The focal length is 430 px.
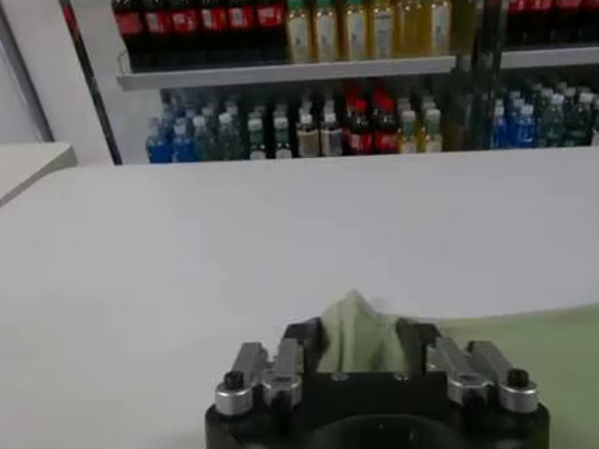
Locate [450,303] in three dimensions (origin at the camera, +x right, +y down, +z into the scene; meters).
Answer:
(0.089, 0.046, 0.246)

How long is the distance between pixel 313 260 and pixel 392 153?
1011mm

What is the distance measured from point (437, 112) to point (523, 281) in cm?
101.9

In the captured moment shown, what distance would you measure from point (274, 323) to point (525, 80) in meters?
1.386

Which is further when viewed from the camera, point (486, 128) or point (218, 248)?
point (486, 128)

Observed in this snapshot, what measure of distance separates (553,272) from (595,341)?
0.199ft

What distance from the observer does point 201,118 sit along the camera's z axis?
1238mm

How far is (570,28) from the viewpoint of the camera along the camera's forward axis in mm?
1077

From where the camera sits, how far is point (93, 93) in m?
1.146

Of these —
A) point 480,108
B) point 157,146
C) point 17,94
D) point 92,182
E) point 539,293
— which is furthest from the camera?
point 17,94

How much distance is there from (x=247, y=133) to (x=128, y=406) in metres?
1.141

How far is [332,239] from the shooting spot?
0.312 m

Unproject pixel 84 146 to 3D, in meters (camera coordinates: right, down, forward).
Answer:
(-1.032, -0.373, 2.164)

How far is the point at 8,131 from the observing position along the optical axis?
204.7 centimetres

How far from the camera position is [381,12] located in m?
1.083

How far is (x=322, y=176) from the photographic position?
0.404m

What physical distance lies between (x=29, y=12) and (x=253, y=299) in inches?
84.00

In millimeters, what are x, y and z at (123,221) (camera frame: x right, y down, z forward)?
(-141, -2, 359)

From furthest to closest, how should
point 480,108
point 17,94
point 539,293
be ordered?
point 17,94 > point 480,108 > point 539,293

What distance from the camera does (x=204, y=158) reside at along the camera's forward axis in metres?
1.296

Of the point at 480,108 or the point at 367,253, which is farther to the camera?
the point at 480,108

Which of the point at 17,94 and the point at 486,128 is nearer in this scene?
the point at 486,128

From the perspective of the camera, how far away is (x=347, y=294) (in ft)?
0.838
